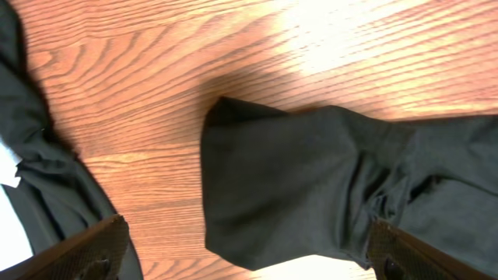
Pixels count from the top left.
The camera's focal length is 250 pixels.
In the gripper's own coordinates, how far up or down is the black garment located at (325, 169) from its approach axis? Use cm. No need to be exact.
It's 6 cm down.
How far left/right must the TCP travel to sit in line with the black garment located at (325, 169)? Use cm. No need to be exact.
Best guess: 8 cm to the right.
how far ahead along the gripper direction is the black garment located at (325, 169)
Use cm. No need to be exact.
Approximately 14 cm.
